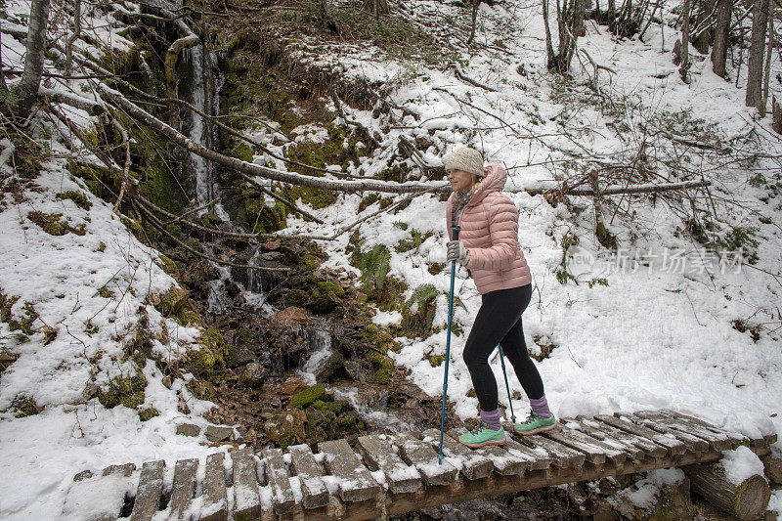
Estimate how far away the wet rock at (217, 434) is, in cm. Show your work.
Edge pixels: (204, 432), (233, 434)
Physical size ≈ 27.1 cm
Size in pixels = √((233 - 204)² + (434 - 432)²) = 29 px
Focal length ≈ 400 px
Depth = focal length × physical size / size in pixels = 400 × 27.1 / 29 = 373.8 cm
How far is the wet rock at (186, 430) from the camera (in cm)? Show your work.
Edge pixels: (176, 428), (200, 431)
Physical size ≈ 22.4 cm
Size in pixels = √((200 - 176)² + (431 - 428)²) = 24 px
Depth = focal length × physical size / size in pixels = 400 × 22.4 / 24 = 373.3 cm
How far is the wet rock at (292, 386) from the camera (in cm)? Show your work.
Edge pixels: (280, 387), (308, 387)
Physical size ≈ 34.2 cm
Size in pixels = 308 - 280 = 28 px
Depth = focal length × physical size / size in pixels = 400 × 34.2 / 28 = 488.6 cm
